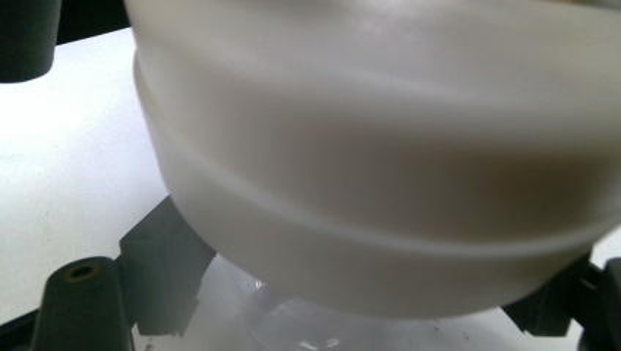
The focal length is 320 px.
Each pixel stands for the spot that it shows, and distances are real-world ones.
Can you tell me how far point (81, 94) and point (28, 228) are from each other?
0.510ft

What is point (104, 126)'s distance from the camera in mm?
228

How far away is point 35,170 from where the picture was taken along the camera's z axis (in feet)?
0.628

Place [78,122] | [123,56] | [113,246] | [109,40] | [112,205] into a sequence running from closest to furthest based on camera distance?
[113,246], [112,205], [78,122], [123,56], [109,40]

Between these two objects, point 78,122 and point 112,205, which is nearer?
point 112,205

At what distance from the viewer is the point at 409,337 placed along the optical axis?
117mm

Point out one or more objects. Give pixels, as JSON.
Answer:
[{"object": "translucent white container", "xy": [381, 168]}]

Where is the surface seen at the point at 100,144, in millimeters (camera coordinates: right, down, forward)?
(-141, -21, 212)

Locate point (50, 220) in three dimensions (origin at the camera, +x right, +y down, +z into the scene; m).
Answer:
(-0.133, 0.023, 0.162)

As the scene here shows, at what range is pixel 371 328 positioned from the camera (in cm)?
12.0

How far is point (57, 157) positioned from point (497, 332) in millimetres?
255

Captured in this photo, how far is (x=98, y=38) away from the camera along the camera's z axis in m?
0.380

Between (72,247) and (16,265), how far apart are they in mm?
22

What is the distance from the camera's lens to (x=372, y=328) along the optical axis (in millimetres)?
120

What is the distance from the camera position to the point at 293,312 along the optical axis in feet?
0.410

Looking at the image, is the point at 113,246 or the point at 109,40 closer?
the point at 113,246

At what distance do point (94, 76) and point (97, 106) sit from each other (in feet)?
0.215

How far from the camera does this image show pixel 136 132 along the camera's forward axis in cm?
22.2
